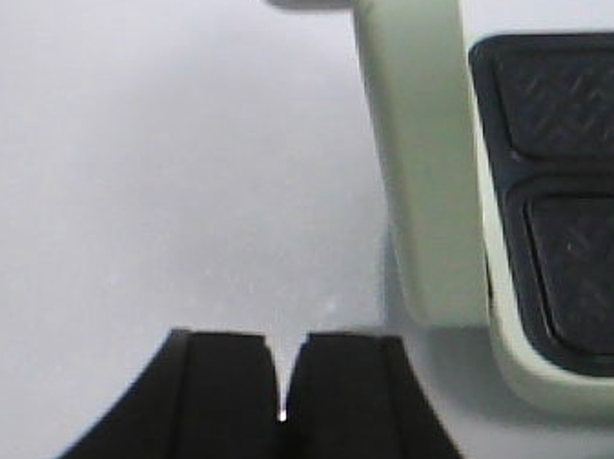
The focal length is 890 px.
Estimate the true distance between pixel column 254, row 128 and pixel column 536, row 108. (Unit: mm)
184 mm
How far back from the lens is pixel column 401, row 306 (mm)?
476 mm
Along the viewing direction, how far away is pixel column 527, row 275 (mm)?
412 mm
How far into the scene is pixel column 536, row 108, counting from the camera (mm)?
494 mm
